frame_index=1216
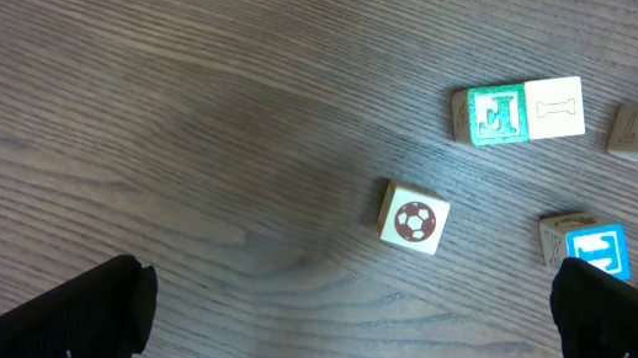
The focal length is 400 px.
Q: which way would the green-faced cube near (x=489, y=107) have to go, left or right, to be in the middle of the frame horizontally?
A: Left.
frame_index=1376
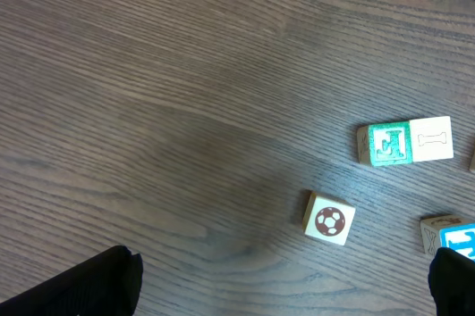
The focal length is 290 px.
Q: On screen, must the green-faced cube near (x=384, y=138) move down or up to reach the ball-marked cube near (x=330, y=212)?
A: Down.
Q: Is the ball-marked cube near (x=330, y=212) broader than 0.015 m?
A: Yep.
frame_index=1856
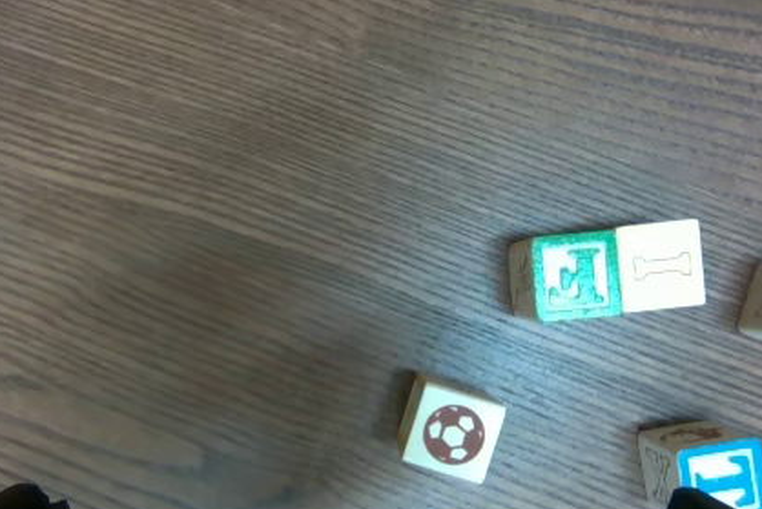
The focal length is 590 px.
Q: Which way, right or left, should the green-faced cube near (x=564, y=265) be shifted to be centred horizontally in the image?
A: Left.
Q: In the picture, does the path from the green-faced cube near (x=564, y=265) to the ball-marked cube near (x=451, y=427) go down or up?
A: Down.
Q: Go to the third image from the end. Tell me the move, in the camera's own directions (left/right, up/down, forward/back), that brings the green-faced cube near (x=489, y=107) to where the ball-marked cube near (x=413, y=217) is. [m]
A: Left by 0.040 m / down by 0.057 m / forward by 0.001 m.
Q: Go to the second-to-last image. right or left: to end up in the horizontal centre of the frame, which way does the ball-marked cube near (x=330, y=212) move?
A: Left.
